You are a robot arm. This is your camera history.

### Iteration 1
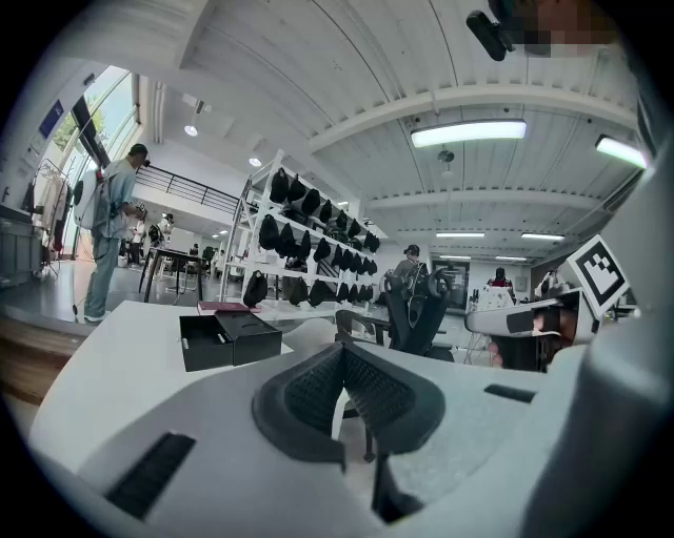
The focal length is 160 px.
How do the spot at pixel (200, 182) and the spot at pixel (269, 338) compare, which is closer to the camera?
the spot at pixel (269, 338)

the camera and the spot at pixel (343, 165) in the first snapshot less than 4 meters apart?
yes

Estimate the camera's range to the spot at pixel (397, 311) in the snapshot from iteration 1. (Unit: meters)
1.22 meters


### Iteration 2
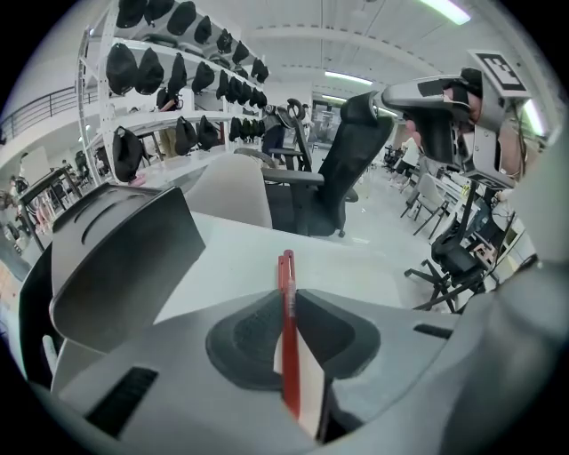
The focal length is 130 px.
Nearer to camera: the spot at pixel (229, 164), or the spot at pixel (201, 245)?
the spot at pixel (201, 245)

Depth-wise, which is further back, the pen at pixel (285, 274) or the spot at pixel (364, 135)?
the spot at pixel (364, 135)

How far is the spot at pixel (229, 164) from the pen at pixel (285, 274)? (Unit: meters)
0.46 meters

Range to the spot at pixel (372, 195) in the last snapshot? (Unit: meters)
2.57 meters

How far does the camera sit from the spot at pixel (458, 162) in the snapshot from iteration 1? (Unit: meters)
1.74 meters

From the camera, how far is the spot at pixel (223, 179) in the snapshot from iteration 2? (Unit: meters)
0.46 meters

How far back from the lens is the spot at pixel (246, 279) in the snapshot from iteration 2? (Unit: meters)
0.12 meters

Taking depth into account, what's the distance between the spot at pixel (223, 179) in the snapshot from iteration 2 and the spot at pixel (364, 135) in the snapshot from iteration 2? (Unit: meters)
0.64 meters

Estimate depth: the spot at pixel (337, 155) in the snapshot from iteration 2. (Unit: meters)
0.71 meters

